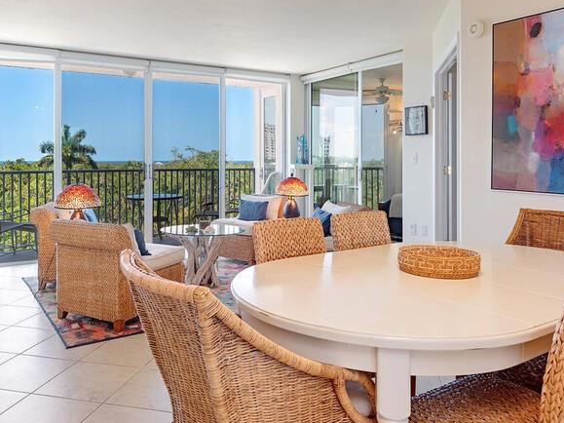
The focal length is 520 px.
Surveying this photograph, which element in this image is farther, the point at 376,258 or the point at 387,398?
the point at 376,258

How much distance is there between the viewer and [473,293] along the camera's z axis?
5.44ft

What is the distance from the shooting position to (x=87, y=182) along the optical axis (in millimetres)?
6284

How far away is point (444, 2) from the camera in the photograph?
4.09m

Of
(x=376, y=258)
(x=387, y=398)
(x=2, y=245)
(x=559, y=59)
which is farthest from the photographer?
(x=2, y=245)

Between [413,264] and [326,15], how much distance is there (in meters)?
3.18

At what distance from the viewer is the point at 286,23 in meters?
4.72

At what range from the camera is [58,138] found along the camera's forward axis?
18.8ft

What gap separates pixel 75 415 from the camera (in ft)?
7.76

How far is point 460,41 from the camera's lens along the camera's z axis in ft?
11.7

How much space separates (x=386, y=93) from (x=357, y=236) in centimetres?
433

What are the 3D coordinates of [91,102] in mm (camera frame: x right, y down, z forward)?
(-2310, -1315, 6019)

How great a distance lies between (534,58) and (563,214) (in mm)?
989

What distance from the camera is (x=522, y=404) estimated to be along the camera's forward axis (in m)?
1.55

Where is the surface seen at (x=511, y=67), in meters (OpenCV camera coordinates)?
(1.40, -0.89, 3.19)

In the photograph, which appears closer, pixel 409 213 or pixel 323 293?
pixel 323 293

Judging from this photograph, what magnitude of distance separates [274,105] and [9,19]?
13.8ft

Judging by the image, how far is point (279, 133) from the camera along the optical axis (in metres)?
7.89

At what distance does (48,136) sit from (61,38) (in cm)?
127

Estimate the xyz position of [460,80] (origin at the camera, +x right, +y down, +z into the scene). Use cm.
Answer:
(123, -92, 360)

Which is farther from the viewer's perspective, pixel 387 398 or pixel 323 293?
pixel 323 293

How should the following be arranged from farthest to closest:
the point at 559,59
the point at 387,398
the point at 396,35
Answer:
1. the point at 396,35
2. the point at 559,59
3. the point at 387,398

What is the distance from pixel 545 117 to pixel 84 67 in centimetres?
497
